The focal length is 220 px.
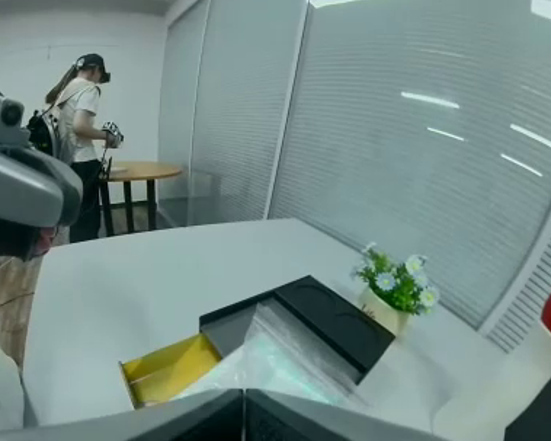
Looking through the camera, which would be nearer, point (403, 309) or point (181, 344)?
point (181, 344)

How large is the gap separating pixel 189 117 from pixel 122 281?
1977mm

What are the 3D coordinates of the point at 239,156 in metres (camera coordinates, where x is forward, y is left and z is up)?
(1.466, 0.231, 0.426)

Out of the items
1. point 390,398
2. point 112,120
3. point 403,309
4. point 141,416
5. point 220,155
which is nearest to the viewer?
point 141,416

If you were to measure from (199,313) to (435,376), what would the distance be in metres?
0.501

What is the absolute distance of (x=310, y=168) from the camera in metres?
1.067

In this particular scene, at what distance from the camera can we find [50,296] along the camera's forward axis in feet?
0.946

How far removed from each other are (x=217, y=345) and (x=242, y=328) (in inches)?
1.93

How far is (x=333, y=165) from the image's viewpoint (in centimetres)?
97.5

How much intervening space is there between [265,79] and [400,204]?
1002mm

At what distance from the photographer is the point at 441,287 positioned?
0.656m

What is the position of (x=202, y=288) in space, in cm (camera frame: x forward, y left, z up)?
(43.1, 15.4, -14.1)

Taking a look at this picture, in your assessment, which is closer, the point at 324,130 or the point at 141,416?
the point at 141,416

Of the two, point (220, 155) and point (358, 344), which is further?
point (220, 155)

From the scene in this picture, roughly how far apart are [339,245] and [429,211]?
1.151 feet

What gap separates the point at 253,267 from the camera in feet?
1.864

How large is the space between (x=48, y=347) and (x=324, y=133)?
1135 millimetres

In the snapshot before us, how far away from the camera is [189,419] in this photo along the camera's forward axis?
0.167ft

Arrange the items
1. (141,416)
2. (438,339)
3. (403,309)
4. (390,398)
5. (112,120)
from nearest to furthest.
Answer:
(141,416) → (390,398) → (403,309) → (438,339) → (112,120)

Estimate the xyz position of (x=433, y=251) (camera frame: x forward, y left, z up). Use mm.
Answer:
(684, -543, -76)

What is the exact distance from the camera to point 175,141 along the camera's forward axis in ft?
7.426

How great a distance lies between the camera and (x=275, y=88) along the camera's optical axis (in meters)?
1.188

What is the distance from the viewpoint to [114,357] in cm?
22.7
